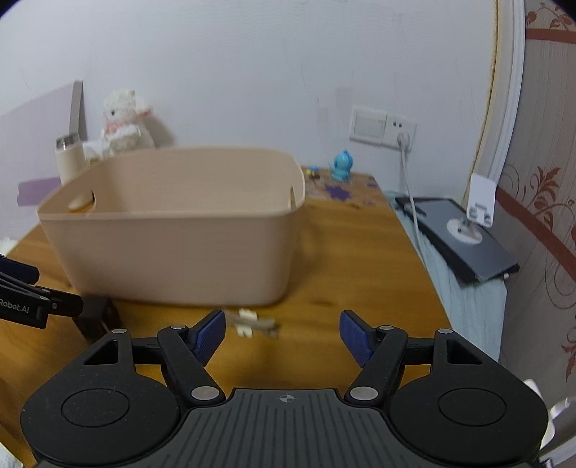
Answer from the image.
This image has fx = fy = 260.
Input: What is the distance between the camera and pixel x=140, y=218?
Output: Its depth is about 185 mm.
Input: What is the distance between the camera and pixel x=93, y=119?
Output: Its depth is about 574 mm.
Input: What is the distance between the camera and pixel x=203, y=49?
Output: Its depth is about 486 mm.
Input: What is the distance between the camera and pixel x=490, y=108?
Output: Its depth is about 495 mm.
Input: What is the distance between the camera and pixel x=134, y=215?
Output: Its depth is about 185 mm.
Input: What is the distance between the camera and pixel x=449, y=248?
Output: Its depth is about 480 mm.
